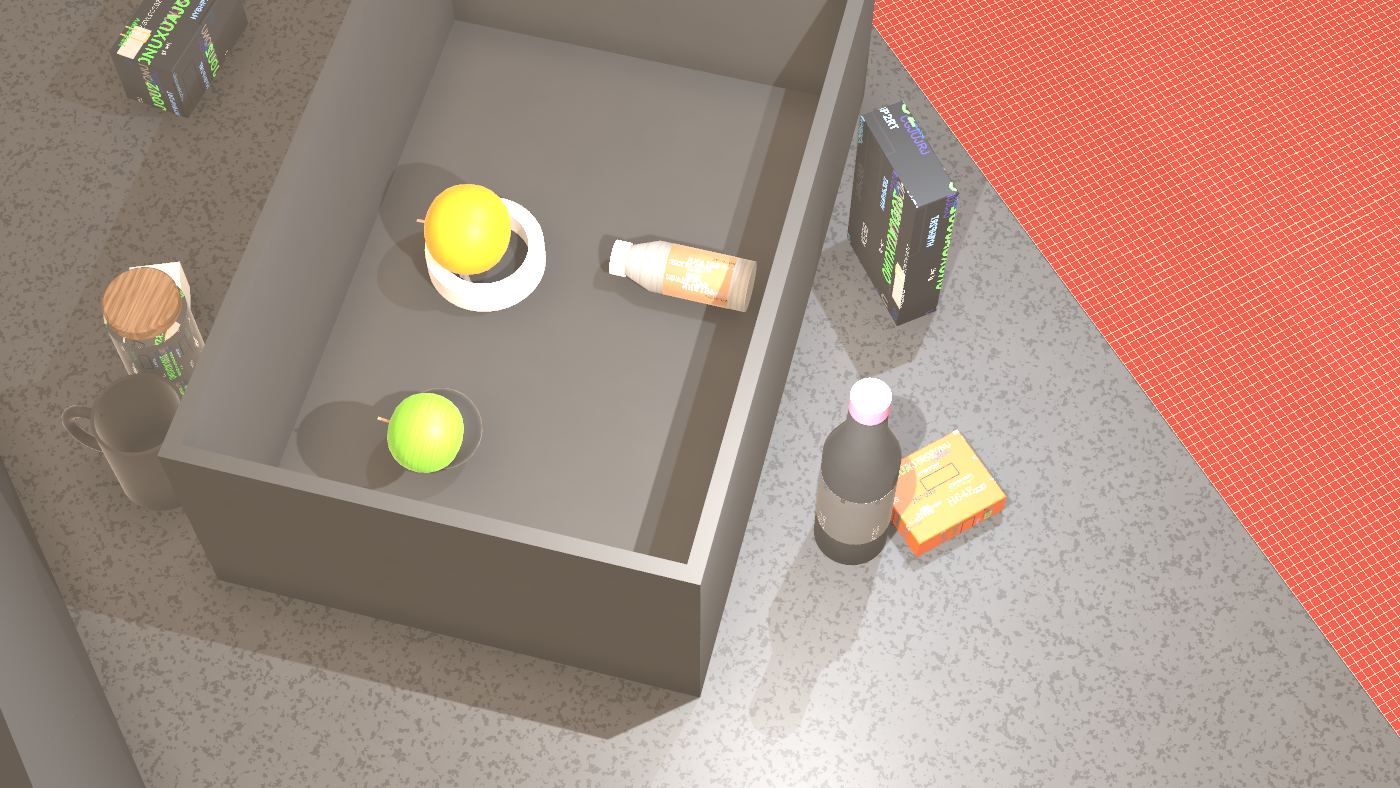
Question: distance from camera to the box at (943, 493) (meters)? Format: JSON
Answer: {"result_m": 1.71}

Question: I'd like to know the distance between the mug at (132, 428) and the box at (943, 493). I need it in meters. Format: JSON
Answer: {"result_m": 0.66}

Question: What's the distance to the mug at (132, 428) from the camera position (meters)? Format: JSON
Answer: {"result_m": 1.74}

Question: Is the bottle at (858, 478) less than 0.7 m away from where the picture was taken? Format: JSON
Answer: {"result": false}

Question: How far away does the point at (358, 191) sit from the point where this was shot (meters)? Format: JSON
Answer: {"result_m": 1.80}

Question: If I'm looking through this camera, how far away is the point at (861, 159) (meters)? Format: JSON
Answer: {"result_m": 1.74}

